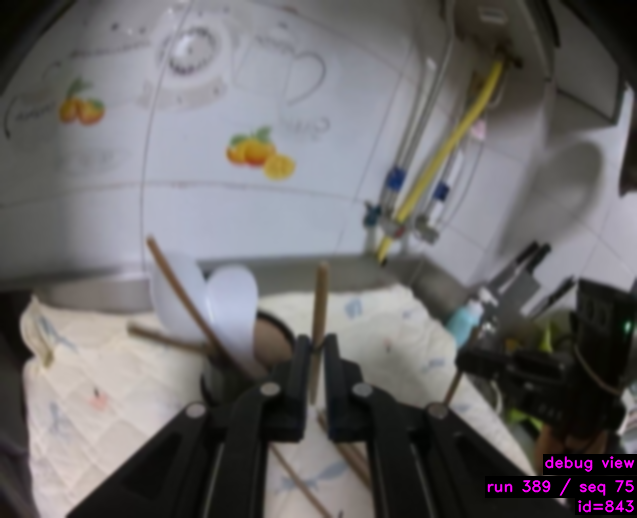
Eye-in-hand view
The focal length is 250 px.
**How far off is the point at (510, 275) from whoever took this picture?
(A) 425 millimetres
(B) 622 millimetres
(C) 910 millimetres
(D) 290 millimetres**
B

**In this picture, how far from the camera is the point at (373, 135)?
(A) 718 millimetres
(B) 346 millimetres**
B

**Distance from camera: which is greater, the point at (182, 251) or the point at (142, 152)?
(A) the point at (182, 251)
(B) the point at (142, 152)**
A

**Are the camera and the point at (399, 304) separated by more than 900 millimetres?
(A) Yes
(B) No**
B

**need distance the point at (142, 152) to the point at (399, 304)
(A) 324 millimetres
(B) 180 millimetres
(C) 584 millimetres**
C

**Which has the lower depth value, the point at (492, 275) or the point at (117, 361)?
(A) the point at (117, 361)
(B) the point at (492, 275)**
A

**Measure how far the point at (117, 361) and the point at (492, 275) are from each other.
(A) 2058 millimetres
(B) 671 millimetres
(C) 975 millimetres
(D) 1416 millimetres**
C

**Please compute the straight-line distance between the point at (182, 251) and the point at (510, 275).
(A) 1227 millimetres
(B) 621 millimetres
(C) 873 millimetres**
C

